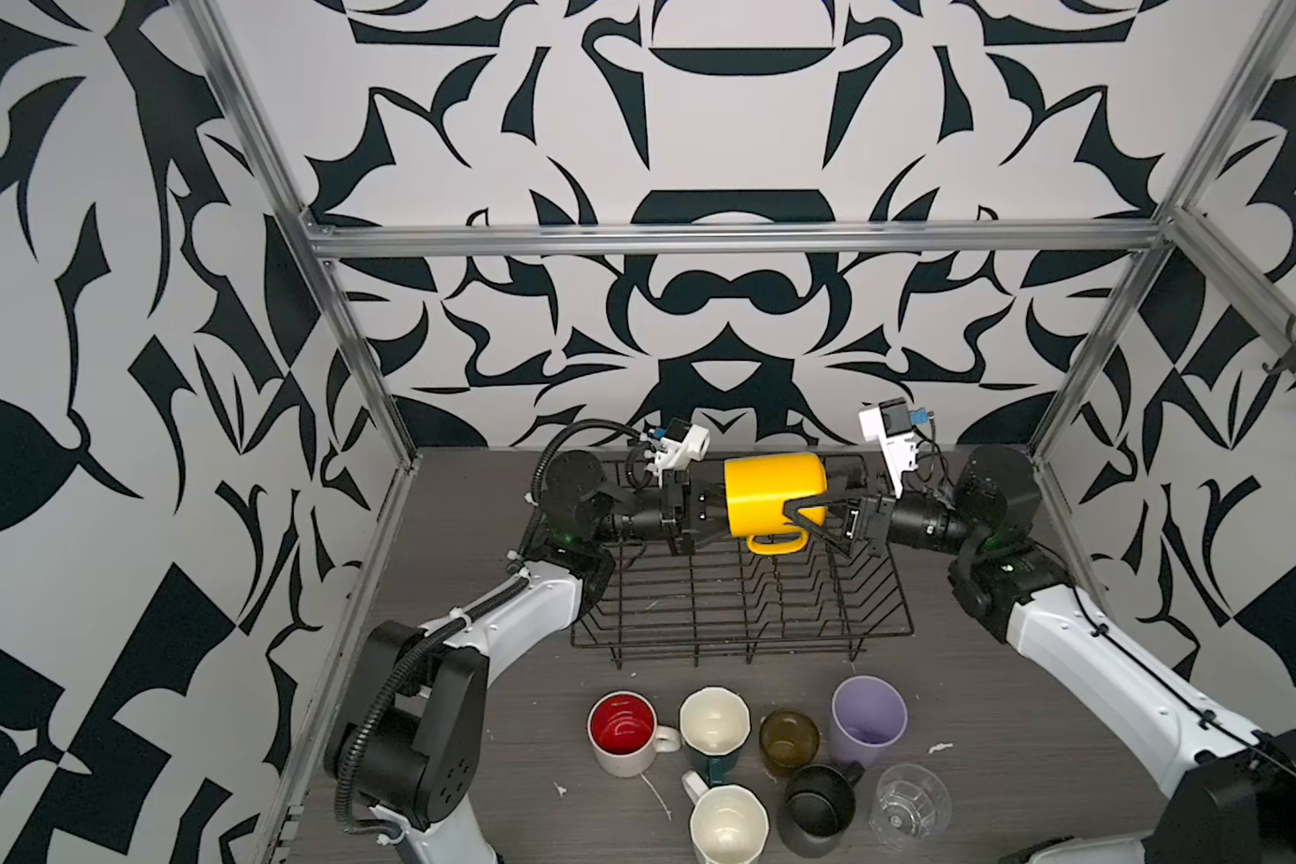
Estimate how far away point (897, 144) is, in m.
0.88
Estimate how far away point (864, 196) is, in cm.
92.9
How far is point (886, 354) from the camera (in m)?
1.13
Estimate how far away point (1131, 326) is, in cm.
103.9
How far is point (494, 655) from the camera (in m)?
0.55
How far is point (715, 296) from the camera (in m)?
1.05
